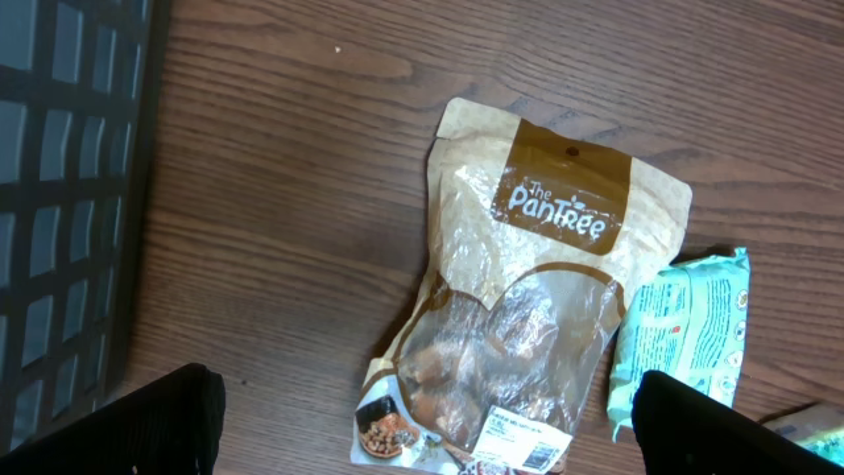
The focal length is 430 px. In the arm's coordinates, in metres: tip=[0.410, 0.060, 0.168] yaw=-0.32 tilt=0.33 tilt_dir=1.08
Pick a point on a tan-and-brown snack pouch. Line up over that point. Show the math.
Tan-and-brown snack pouch: pixel (558, 217)
Spot straight below the gripper: (405, 256)
Error right in the picture ≈ 0.081 m
Error up in the picture ≈ 0.028 m
Picture right, in the arm's axes = (cos(yaw), sin(yaw)) = (cos(-0.32), sin(-0.32)) = (0.949, -0.315)
Picture up, in the arm's axes = (-sin(yaw), cos(yaw)) = (0.315, 0.949)
Move = error right * picture right + error up * picture up = 0.081 * (0.949, -0.315) + 0.028 * (0.315, 0.949) = (0.086, 0.001) m
New position = tip + move = (0.410, 0.060) + (0.086, 0.001) = (0.496, 0.061) m
Length of the move = sqrt(0.086^2 + 0.001^2) = 0.086 m
Lined up before moving (within 0.02 m)? 0.086 >= 0.02, so no
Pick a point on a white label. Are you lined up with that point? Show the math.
White label: pixel (522, 443)
Spot straight below the gripper: (405, 256)
Error right in the picture ≈ 0.068 m
Error up in the picture ≈ -0.104 m
Picture right, in the arm's axes = (cos(yaw), sin(yaw)) = (cos(-0.32), sin(-0.32)) = (0.949, -0.315)
Picture up, in the arm's axes = (-sin(yaw), cos(yaw)) = (0.315, 0.949)
Move = error right * picture right + error up * picture up = 0.068 * (0.949, -0.315) + (-0.104) * (0.315, 0.949) = (0.032, -0.120) m
New position = tip + move = (0.410, 0.060) + (0.032, -0.120) = (0.442, -0.060) m
Length of the move = sqrt(0.032^2 + (-0.120)^2) = 0.124 m
Lined up (within 0.02 m)? 0.124 >= 0.02, so no
